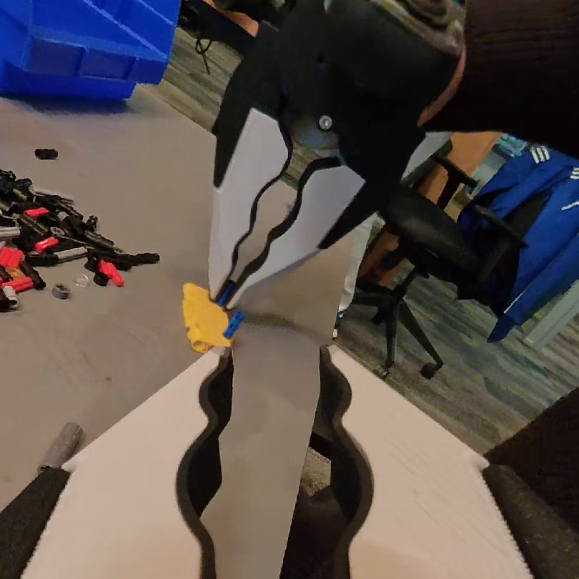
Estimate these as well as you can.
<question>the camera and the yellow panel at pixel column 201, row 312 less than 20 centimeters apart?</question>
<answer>no</answer>
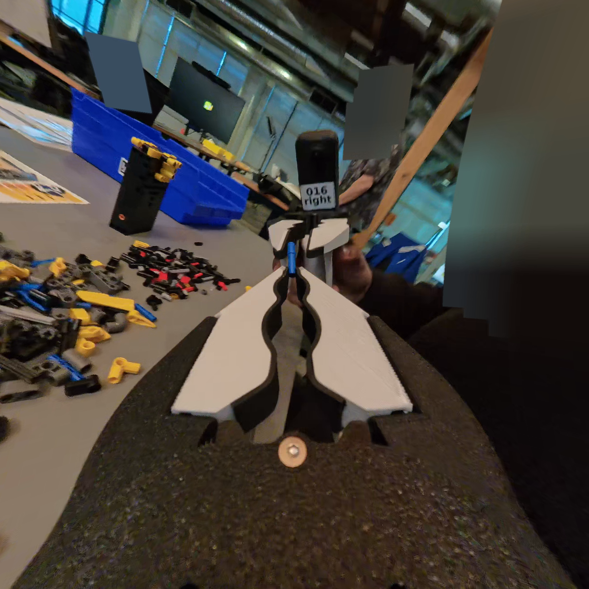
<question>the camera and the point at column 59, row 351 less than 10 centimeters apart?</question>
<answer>no</answer>
